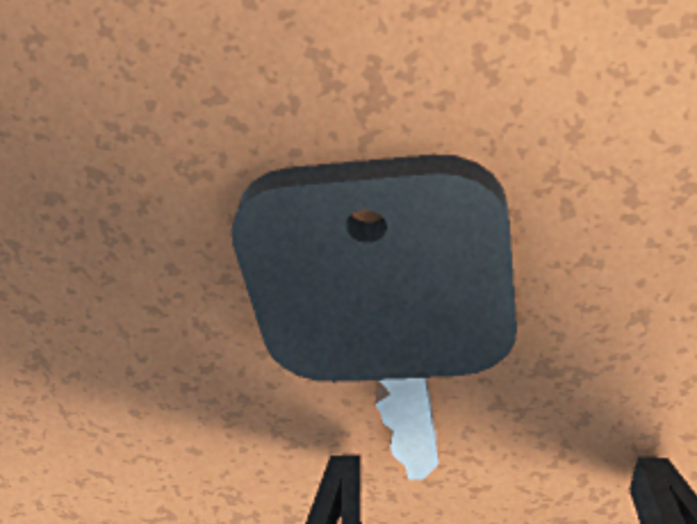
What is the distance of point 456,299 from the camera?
0.087 m

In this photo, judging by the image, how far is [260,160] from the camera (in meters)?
0.082

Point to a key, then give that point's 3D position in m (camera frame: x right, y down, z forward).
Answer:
(381, 279), at (0.003, 0.002, 0.086)

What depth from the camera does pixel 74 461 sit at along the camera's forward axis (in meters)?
0.117

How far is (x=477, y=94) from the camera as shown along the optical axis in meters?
0.075

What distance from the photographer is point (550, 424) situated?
0.103 m
